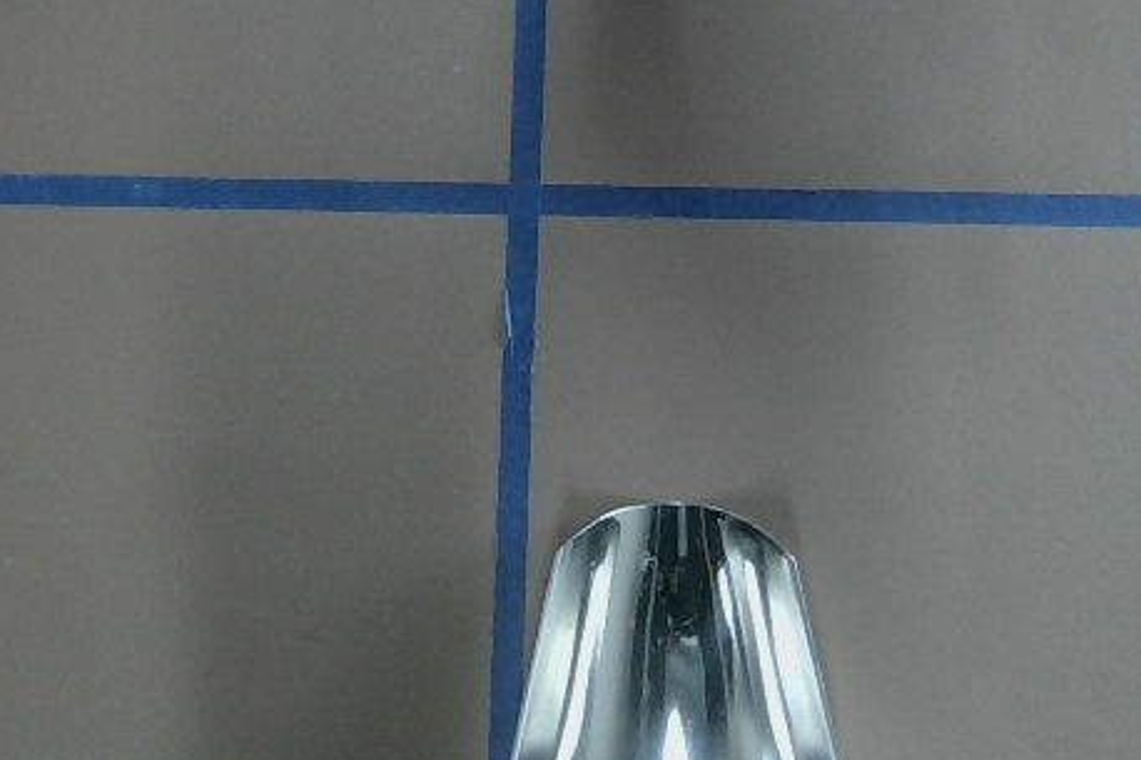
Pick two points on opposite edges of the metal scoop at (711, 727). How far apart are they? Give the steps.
Physical size ~ 9.1 cm
Edge pixels: (516, 727), (830, 727)
Size in pixels = 830 - 516 = 314 px
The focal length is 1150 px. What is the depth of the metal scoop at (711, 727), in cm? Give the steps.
Distance = focal length * physical size / size in pixels = 1150 * 9.1 / 314 = 33.3 cm
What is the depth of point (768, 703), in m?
0.332
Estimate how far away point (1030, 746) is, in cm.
34.9
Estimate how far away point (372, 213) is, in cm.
36.3
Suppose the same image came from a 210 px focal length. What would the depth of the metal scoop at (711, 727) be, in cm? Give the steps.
Distance = focal length * physical size / size in pixels = 210 * 9.1 / 314 = 6.1 cm
